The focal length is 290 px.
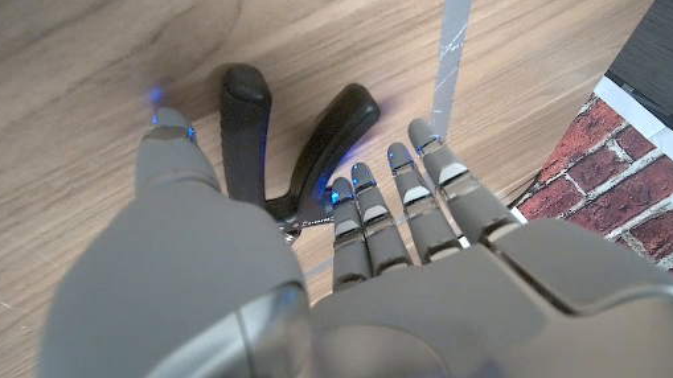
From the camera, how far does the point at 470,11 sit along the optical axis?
168mm

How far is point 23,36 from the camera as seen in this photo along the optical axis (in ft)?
0.331

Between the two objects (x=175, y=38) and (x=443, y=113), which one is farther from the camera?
(x=443, y=113)

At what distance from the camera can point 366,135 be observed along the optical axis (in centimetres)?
20.5

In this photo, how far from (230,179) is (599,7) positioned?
28.9cm

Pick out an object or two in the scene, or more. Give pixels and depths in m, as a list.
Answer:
- grip strengthener (246,134): 0.138 m

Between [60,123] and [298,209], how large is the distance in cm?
11.7

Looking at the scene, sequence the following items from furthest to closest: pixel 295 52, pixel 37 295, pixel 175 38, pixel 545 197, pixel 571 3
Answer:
pixel 545 197 > pixel 571 3 > pixel 37 295 > pixel 295 52 > pixel 175 38

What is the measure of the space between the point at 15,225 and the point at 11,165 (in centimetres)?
3.5

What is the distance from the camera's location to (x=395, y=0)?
5.70 inches

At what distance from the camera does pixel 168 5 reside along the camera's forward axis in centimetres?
11.0

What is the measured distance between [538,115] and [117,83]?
35.4 cm

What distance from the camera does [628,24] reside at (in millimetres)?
251

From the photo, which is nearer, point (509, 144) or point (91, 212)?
point (91, 212)

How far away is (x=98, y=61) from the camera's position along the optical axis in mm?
113

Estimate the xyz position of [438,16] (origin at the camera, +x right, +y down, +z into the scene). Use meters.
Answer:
(0.056, -0.086, 0.161)

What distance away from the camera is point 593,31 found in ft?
0.771

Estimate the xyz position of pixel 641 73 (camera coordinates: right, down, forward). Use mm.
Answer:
(1255, -435, 1147)
